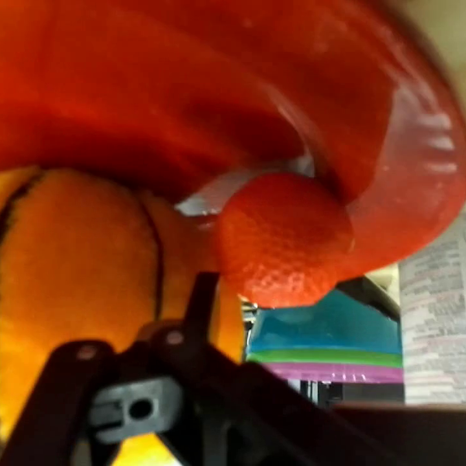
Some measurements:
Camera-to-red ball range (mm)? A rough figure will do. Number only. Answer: 134
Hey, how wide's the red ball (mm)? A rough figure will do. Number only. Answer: 41
